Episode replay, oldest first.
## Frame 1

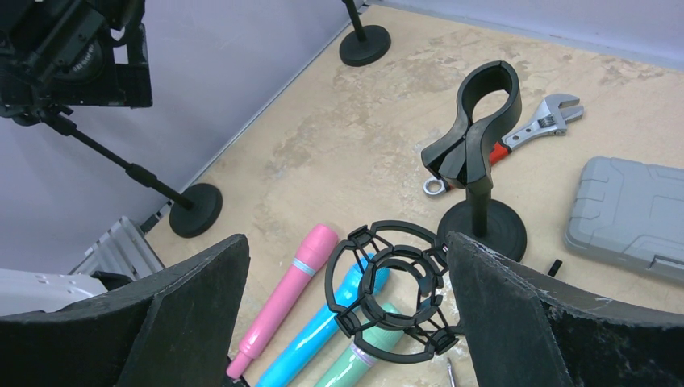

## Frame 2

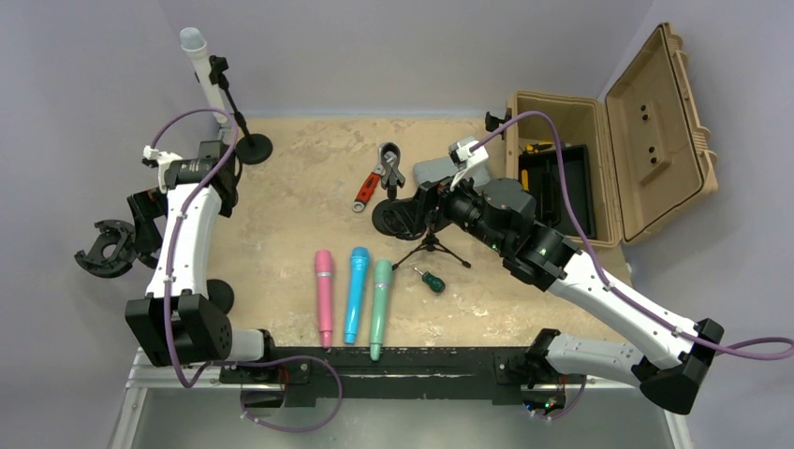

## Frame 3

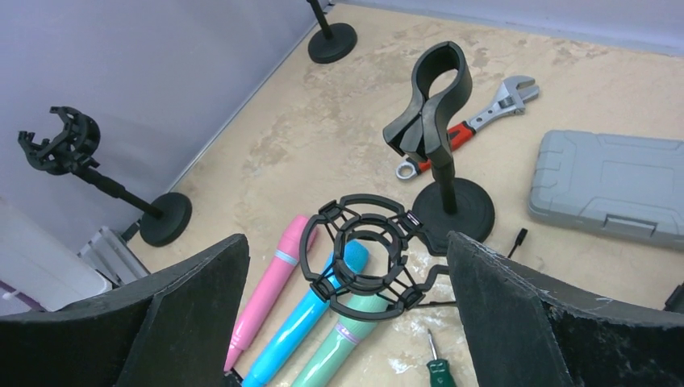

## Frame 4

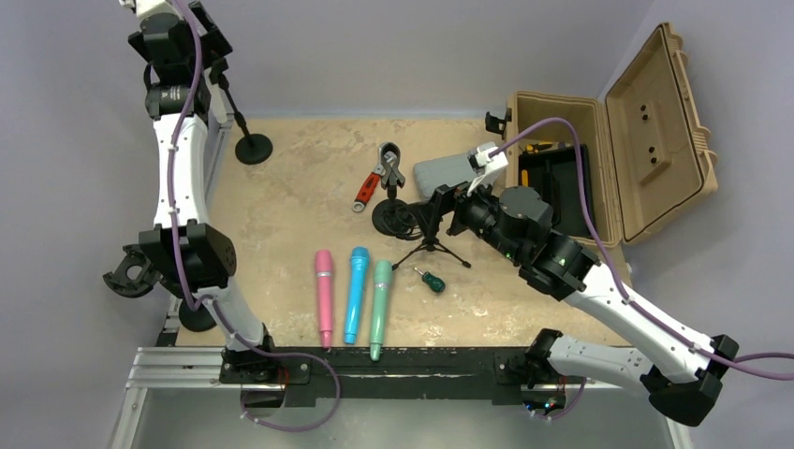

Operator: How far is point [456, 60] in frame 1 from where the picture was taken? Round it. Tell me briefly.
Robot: The depth at point [456, 60] in frame 1 is 63 centimetres.
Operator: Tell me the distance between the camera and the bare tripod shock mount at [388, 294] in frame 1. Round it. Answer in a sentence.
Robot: In camera coordinates, the bare tripod shock mount at [388, 294] in frame 1 has a depth of 46 centimetres.
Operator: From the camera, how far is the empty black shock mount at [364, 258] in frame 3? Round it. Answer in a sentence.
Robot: From the lens, the empty black shock mount at [364, 258] in frame 3 is about 47 centimetres away.
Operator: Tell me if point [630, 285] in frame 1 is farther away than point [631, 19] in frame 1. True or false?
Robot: false
